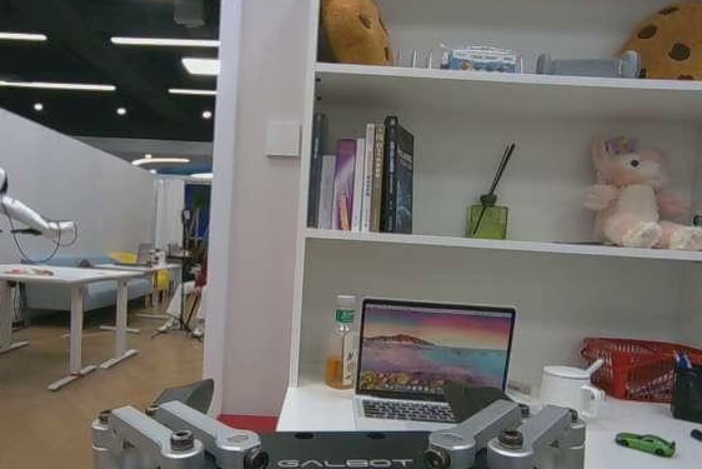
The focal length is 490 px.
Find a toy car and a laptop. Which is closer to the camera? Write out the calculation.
Toy car: at (646, 444), depth: about 81.0 cm
Laptop: at (432, 367), depth: about 97.6 cm
Comparison: 81.0 < 97.6
Closer to the camera: toy car
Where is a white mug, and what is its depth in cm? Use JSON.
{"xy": [563, 389], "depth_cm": 92.2}
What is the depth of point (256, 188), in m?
1.287
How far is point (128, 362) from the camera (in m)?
4.068
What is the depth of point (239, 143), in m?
1.281
